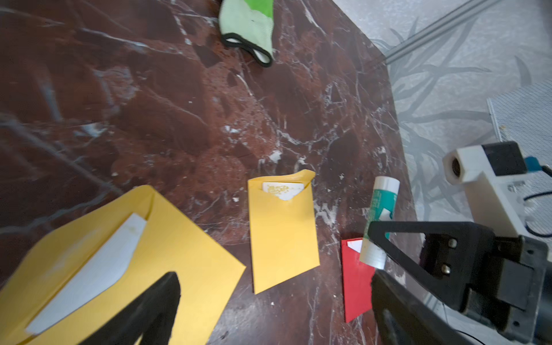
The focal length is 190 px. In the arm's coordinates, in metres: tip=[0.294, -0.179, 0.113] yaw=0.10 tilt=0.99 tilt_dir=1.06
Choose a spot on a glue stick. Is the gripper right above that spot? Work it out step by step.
Glue stick: at (386, 185)
Where the gripper would land: (199, 260)
Error right in the image ≈ 0.168 m
Error up in the image ≈ 0.070 m
Image right, in the arm's axes = (cos(yaw), sin(yaw)) = (cos(0.10), sin(0.10)) = (0.995, 0.100)
Image up, in the arm's axes = (-sin(yaw), cos(yaw)) = (-0.100, 0.995)
Move = error right × image right + error up × image up = 0.168 × (0.995, 0.100) + 0.070 × (-0.100, 0.995) = (0.160, 0.086) m
Target = tip + move = (0.294, -0.179) + (0.160, 0.086) = (0.454, -0.093) m
Distance to move = √(0.160² + 0.086²) = 0.182 m
Lined up (within 0.02 m)? 0.182 ≥ 0.02, so no
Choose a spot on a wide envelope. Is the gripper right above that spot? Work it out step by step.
Wide envelope: at (284, 243)
Where the gripper would land: (199, 260)
Error right in the image ≈ 0.102 m
Error up in the image ≈ 0.010 m
Image right, in the arm's axes = (cos(yaw), sin(yaw)) = (cos(0.10), sin(0.10)) = (0.995, 0.100)
Image up, in the arm's axes = (-sin(yaw), cos(yaw)) = (-0.100, 0.995)
Move = error right × image right + error up × image up = 0.102 × (0.995, 0.100) + 0.010 × (-0.100, 0.995) = (0.100, 0.020) m
Target = tip + move = (0.294, -0.179) + (0.100, 0.020) = (0.394, -0.159) m
Distance to move = √(0.100² + 0.020²) = 0.102 m
Lined up (within 0.02 m)? 0.102 ≥ 0.02, so no
